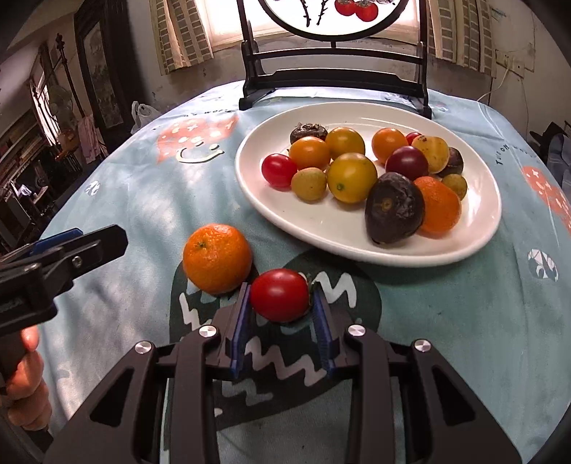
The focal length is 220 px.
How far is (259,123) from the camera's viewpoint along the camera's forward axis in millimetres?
304

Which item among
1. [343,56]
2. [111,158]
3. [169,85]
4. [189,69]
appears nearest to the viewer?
[111,158]

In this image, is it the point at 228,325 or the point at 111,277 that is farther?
the point at 111,277

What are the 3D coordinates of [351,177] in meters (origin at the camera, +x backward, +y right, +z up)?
(-0.148, 0.046, 0.038)

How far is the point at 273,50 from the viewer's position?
0.802 metres

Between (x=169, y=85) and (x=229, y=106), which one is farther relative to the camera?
(x=169, y=85)

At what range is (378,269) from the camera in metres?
0.138

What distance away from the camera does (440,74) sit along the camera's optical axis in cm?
61.0

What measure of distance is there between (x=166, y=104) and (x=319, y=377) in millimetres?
1649

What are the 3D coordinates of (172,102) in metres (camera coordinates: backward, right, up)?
(-1.155, -0.746, 0.859)

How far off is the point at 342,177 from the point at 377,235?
47 mm

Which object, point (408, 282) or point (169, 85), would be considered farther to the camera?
point (169, 85)

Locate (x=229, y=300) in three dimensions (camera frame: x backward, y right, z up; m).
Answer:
(-0.141, -0.037, -0.046)

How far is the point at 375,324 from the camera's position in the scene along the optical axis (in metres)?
0.112

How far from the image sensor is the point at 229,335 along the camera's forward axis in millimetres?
78

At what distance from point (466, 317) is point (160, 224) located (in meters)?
0.265

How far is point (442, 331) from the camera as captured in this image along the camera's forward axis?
10.2cm

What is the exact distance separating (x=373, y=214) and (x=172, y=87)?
60.13 inches

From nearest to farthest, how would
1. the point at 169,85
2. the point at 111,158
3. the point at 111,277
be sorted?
the point at 111,277, the point at 111,158, the point at 169,85

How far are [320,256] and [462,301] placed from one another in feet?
0.352

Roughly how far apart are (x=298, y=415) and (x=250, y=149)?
217 millimetres

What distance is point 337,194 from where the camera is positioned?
0.516 ft

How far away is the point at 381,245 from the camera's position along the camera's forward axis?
140 millimetres
